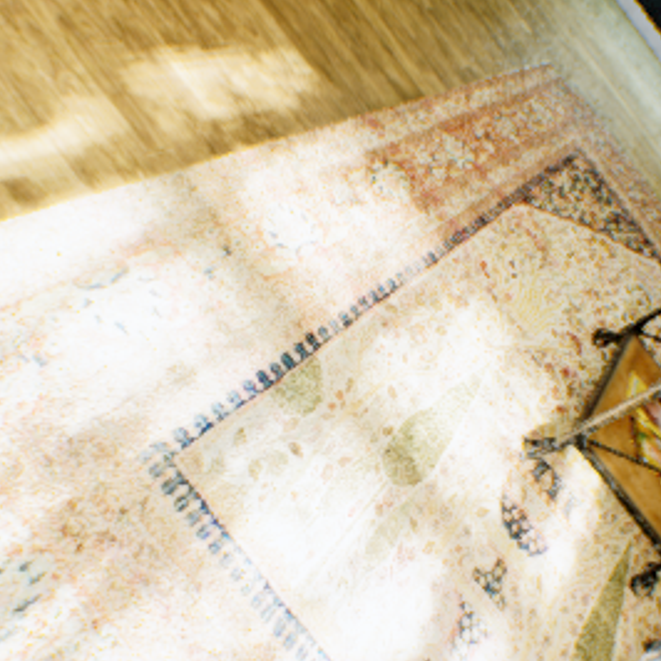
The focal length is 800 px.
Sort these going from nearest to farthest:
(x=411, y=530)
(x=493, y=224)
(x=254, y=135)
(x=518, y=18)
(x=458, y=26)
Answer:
(x=411, y=530)
(x=254, y=135)
(x=493, y=224)
(x=458, y=26)
(x=518, y=18)

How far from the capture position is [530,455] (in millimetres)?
3140

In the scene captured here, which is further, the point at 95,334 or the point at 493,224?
the point at 493,224

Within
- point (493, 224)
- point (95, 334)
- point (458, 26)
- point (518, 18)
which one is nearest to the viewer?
point (95, 334)

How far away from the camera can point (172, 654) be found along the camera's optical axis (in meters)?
1.73

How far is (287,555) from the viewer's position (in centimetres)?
209

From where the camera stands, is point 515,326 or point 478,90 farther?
point 478,90

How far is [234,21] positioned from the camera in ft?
11.8

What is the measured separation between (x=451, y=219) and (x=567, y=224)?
1.37m

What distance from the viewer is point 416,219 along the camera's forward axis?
11.9 ft

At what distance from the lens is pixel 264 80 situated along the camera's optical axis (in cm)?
348

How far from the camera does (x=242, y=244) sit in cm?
270

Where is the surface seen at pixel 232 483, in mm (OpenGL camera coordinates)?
(-261, -418, -2105)

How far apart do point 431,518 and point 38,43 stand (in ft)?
6.43

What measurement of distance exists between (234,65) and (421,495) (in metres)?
1.92

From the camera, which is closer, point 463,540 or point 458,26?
point 463,540

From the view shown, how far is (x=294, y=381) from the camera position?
8.17 feet

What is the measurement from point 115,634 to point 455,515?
1.34m

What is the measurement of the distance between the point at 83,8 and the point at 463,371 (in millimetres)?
1894

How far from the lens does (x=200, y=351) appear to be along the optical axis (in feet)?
7.54

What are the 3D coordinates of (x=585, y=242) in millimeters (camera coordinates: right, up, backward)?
(1582, 519, -4976)

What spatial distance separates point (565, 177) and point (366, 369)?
125 inches

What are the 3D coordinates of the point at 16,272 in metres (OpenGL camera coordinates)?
(-0.78, 0.13, -2.04)
